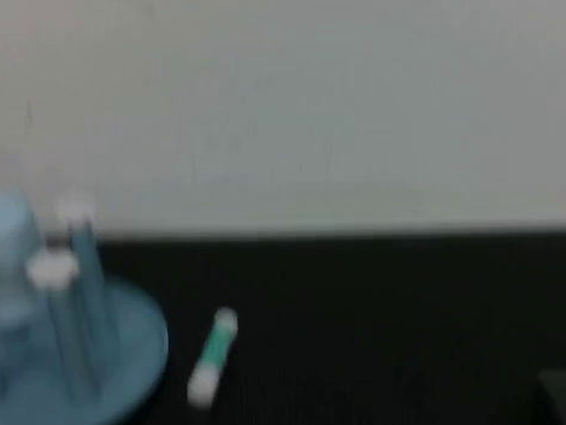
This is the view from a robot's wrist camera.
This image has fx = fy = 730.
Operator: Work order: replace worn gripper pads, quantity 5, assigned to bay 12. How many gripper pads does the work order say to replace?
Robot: The work order says to replace 5 gripper pads.
Operator: Find the depth of the point at column 416, row 325. Give it in centimeters.
Robot: 57 cm
Operator: The point at column 193, row 95 vs the point at column 547, row 393: is the first one farther from the camera?
Robot: yes
Operator: Where along the depth axis is the stand at column 129, row 344, counting from the camera? Give it in centimeters.
Robot: 54 cm
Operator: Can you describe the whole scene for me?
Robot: The photo is blurry and shows a black surface in front of a plain pale wall. A blue item with a rounded base and upright posts is partly in view on one side, and a short white and green stick-shaped piece lies near it. Most of the dark surface is empty.
Operator: Estimate how far from the lens the point at column 301, row 381 is. Give it in centimeters.
Robot: 53 cm
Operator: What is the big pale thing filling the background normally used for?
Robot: enclosing or dividing a room
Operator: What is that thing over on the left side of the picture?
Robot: It is a blue object with a round base and upright posts, two of which have white tips.
